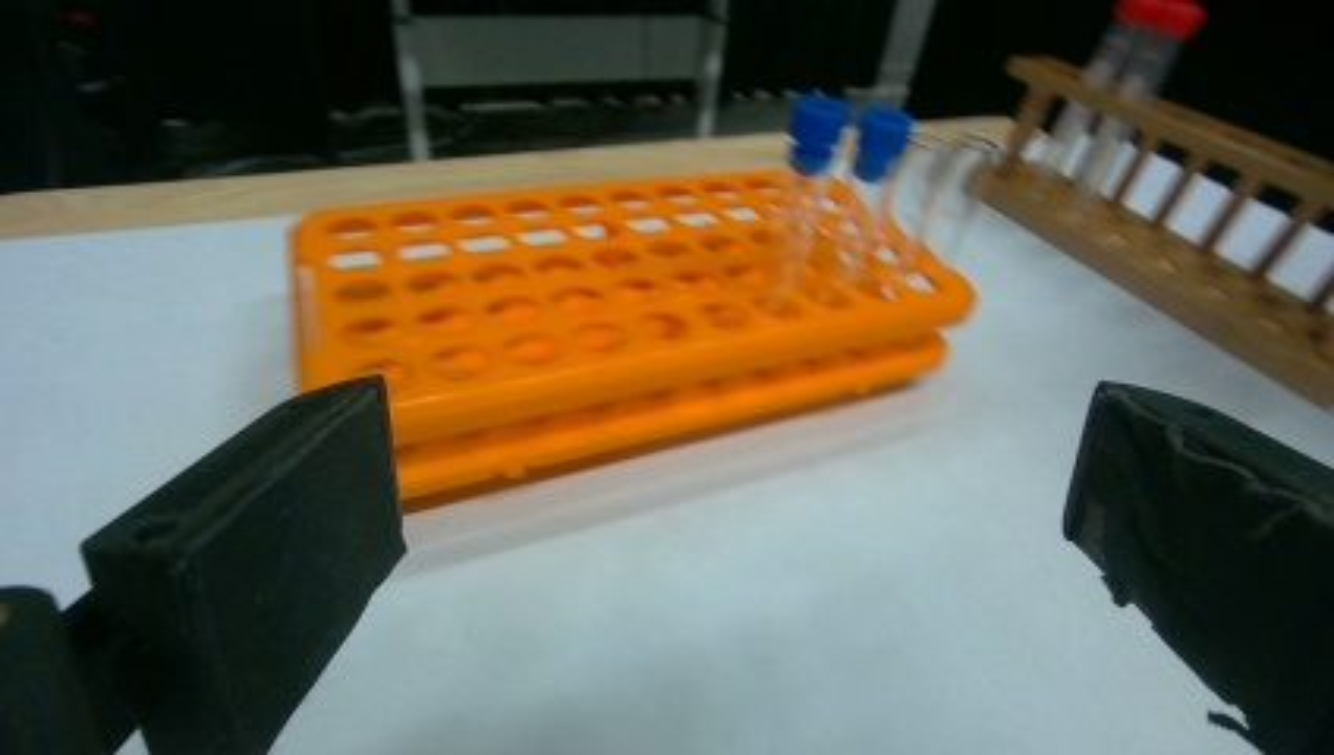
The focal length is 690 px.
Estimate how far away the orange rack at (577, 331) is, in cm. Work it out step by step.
True size ≈ 23.8 cm
Edges: (300, 367), (970, 293)
Size in pixels = sqrt((970 - 300)^2 + (367 - 293)^2) = 674 px
Depth = focal length * true size / size in pixels = 690 * 23.8 / 674 = 24.4 cm
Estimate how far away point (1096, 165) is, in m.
0.407
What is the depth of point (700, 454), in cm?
25.3
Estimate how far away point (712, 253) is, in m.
0.271
